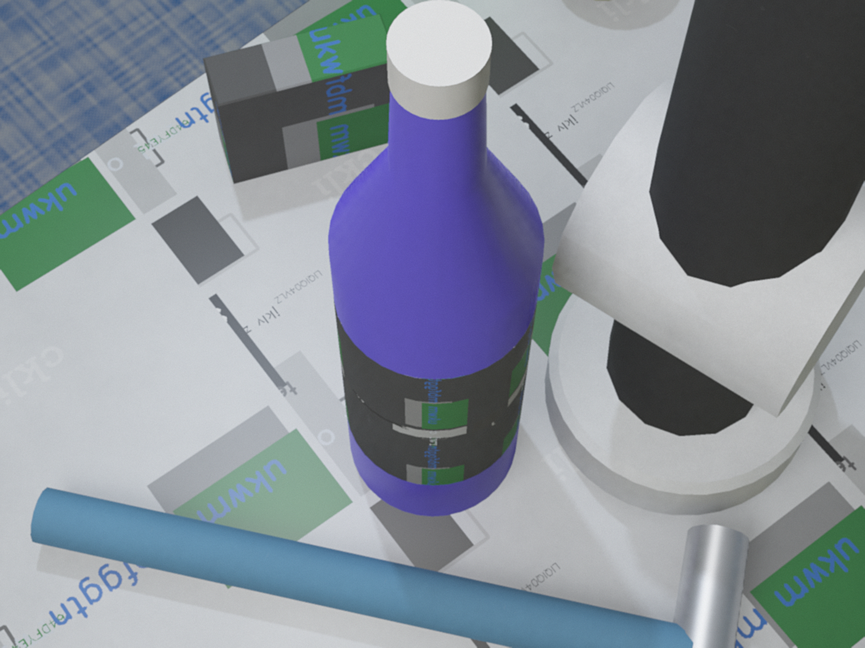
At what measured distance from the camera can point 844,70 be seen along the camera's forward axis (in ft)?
1.465

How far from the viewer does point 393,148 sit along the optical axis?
1.614 ft

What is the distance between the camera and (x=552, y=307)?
0.754m

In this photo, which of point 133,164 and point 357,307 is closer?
point 357,307

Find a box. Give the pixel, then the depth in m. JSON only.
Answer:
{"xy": [301, 98], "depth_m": 0.735}

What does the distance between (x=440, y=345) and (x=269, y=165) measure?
0.847ft

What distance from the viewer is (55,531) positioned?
2.233 feet

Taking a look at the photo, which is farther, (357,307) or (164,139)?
(164,139)

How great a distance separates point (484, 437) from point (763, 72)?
0.229 meters

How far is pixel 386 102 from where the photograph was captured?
2.494ft

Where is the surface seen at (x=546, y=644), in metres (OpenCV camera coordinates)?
(0.047, 0.134, 0.662)

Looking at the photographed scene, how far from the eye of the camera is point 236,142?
75.1 centimetres

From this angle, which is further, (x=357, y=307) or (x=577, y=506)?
(x=577, y=506)

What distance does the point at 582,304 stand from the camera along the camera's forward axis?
715mm

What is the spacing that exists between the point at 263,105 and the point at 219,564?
211 mm

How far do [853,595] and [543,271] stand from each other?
0.205 meters

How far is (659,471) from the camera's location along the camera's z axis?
680mm

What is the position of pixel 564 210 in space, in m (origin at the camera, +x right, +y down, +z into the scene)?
(0.065, -0.055, 0.777)
